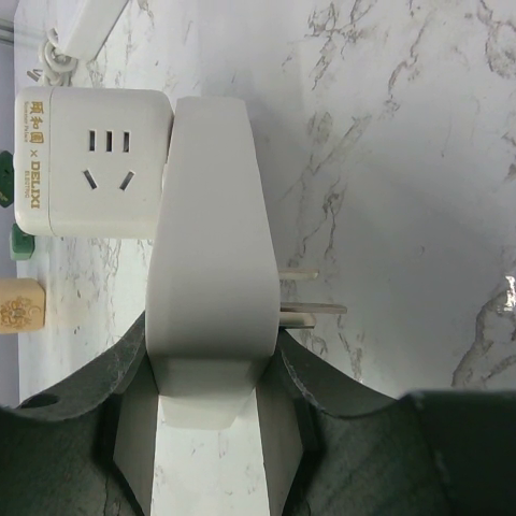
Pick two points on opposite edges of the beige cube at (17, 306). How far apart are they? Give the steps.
Actual size: about 6.7 cm
Edge pixels: (17, 278), (17, 331)
Size in the image = 331 - 278 = 53 px
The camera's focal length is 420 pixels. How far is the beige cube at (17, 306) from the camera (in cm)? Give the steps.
Depth = focal length * actual size / size in the image = 420 * 6.7 / 53 = 53.1 cm
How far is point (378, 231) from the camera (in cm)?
14.3
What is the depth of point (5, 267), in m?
0.739
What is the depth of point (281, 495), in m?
0.093
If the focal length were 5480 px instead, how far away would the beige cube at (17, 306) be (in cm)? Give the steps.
Depth = focal length * actual size / size in the image = 5480 * 6.7 / 53 = 692.8 cm
